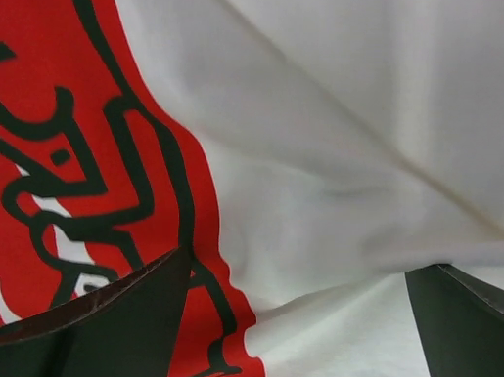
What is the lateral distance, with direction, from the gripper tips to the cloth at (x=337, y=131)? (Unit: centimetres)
1.5 centimetres to the right

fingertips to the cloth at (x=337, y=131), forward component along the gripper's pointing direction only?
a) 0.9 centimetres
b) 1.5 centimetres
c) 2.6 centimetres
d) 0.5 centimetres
c

